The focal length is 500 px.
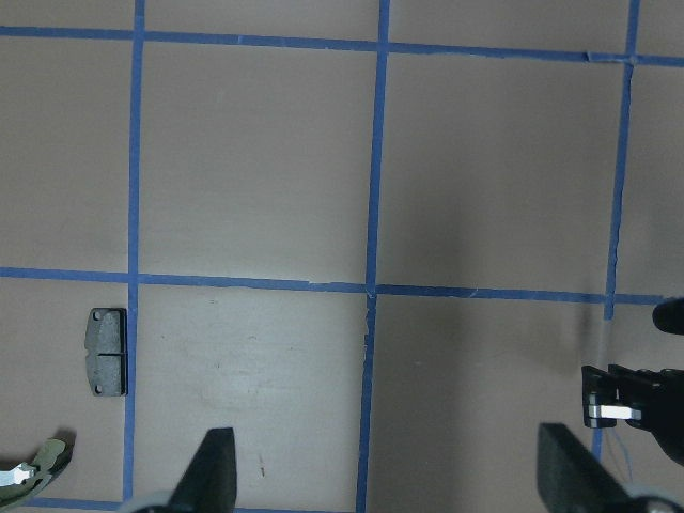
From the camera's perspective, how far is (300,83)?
488 millimetres

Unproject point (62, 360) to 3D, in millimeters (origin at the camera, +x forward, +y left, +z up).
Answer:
(502, 286, -104)

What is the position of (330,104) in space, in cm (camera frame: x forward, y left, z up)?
(48.9, 1.4, 15.2)

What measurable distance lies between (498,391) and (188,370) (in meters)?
0.316

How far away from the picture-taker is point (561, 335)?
19.83 inches

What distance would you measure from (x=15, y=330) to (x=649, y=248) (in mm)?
645

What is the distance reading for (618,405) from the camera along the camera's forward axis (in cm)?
39.2

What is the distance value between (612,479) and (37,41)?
22.87 inches

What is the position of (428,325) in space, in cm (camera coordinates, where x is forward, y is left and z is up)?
(50.2, -8.4, -6.8)

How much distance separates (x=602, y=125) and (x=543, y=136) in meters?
0.060

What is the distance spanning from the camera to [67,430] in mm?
506

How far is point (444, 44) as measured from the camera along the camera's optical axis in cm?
48.7

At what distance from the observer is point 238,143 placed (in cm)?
49.1

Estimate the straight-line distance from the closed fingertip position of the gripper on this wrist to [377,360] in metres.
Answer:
0.348

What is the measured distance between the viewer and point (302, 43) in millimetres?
485

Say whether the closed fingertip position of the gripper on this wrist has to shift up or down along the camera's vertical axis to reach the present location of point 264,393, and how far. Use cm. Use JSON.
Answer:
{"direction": "down", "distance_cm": 8.1}

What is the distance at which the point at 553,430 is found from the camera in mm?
140

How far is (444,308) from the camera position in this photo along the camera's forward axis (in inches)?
19.74

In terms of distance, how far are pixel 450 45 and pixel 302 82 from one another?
14.9 cm

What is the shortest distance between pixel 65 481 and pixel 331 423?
281mm

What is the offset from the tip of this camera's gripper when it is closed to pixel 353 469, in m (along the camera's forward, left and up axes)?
(0.350, 0.004, -0.160)

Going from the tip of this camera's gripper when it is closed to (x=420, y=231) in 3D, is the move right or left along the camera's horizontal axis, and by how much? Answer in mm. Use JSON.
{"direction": "right", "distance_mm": 63}
